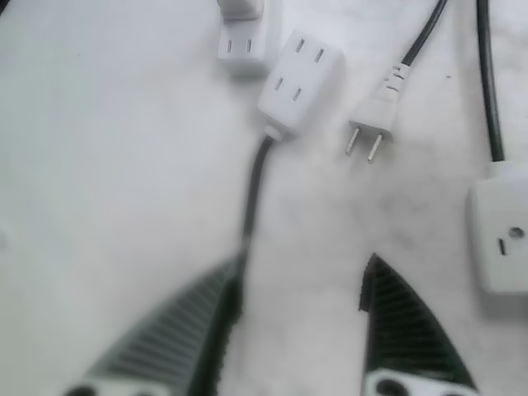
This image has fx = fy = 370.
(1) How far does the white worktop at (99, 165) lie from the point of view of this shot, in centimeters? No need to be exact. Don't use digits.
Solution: twenty-seven centimetres
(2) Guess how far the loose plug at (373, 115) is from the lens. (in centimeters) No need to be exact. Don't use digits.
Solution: nineteen centimetres
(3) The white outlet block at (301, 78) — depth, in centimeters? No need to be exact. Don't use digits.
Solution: nineteen centimetres
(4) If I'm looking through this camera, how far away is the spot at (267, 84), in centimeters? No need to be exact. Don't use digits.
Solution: twenty centimetres
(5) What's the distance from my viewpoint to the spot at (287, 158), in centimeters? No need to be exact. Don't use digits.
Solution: twenty-one centimetres
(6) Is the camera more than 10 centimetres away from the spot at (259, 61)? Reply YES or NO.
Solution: YES
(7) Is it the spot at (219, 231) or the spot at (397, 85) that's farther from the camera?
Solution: the spot at (219, 231)
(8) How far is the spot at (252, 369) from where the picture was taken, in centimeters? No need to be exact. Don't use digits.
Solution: twenty-two centimetres
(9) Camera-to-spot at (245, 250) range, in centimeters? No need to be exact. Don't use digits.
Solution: twenty-two centimetres
